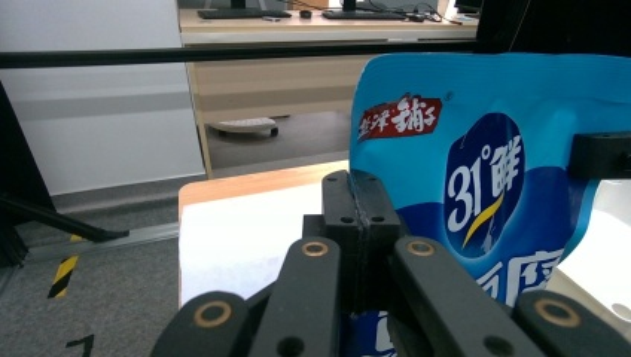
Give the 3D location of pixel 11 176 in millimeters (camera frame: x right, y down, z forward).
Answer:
(-1021, -8, 1074)

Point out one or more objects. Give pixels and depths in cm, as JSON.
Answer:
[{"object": "bag", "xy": [482, 171], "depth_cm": 15.7}]

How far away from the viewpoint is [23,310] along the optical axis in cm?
100.7

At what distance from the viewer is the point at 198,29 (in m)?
1.267

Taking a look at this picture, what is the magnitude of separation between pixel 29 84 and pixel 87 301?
2.636 feet

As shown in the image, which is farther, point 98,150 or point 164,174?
point 164,174

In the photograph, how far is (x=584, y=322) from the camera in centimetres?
5.3

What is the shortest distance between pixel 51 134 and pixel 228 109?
69.3 cm

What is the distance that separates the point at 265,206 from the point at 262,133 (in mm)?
1699

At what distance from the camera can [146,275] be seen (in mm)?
1137

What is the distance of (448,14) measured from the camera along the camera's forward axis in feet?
6.144

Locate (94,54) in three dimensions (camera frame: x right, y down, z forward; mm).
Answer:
(-647, -364, 935)

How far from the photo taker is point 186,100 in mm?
1383

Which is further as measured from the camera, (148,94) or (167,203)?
(167,203)

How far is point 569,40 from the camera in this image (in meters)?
1.341

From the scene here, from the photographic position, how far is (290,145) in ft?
6.672

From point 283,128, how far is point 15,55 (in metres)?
1.487

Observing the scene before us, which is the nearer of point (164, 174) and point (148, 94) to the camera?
point (148, 94)
